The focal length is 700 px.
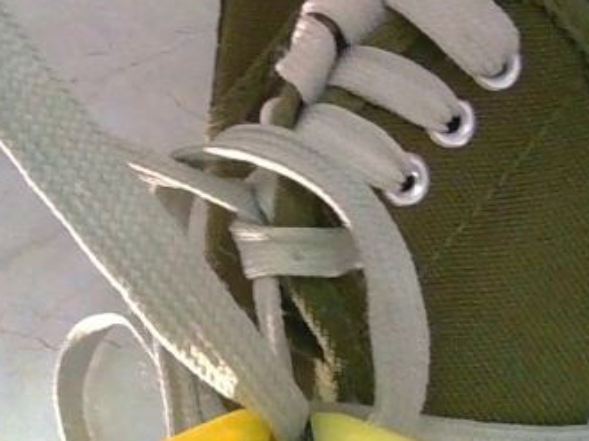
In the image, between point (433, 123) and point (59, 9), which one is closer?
point (433, 123)

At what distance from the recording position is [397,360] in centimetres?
9.9

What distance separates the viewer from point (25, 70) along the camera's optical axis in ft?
0.24

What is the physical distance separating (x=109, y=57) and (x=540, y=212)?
0.14m

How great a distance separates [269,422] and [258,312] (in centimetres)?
2.3

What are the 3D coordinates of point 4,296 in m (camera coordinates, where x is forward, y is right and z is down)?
(0.231, -0.096, 0.025)

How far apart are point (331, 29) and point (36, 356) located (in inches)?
6.60

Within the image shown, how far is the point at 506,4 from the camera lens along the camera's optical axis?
0.11m

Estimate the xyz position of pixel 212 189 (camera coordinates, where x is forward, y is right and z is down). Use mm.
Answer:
(108, -13, -5)

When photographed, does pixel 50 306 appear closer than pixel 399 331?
No

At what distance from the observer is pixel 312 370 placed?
0.11m

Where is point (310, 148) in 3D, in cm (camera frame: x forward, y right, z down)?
(10.4, 0.2, -1.1)

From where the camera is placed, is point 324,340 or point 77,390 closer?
point 324,340

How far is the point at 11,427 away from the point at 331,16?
0.19m

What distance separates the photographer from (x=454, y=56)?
0.346 feet

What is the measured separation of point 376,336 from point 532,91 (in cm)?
4.6

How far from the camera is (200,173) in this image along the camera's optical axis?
109mm

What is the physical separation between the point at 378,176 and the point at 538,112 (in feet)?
0.09

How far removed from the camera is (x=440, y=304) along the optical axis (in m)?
0.11

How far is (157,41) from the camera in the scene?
0.20m

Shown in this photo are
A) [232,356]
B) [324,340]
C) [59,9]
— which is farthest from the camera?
[59,9]

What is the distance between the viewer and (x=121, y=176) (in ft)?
0.24

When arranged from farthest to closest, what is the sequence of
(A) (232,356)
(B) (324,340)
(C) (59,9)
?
(C) (59,9)
(B) (324,340)
(A) (232,356)
